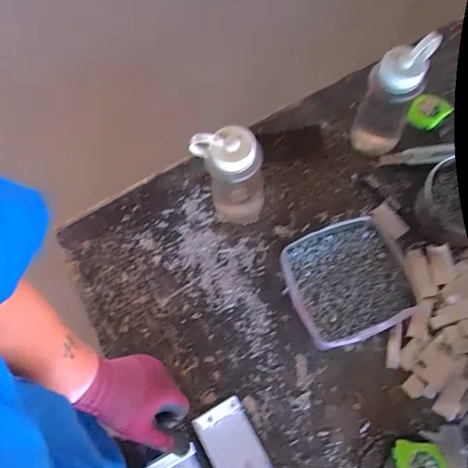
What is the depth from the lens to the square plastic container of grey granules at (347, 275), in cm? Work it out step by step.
Edge pixels: (289, 296), (402, 253)
Physical size across the line of sight ~ 20.8 cm
Apparent size = sqrt((402 - 289)**2 + (296 - 253)**2) = 121 px
Focal length ~ 410 px
Distance from the camera = focal length * physical size / apparent size = 410 * 20.8 / 121 = 70.5 cm
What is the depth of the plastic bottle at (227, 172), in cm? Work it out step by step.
Edge pixels: (217, 130), (256, 221)
Physical size across the line of sight ~ 16.7 cm
Apparent size = sqrt((256 - 217)**2 + (221 - 130)**2) = 99 px
Distance from the camera = focal length * physical size / apparent size = 410 * 16.7 / 99 = 69.2 cm
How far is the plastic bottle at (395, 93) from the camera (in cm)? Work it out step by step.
Edge pixels: (433, 31), (371, 156)
Physical size across the line of sight ~ 25.6 cm
Apparent size = sqrt((433 - 371)**2 + (156 - 31)**2) = 140 px
Distance from the camera = focal length * physical size / apparent size = 410 * 25.6 / 140 = 75.0 cm
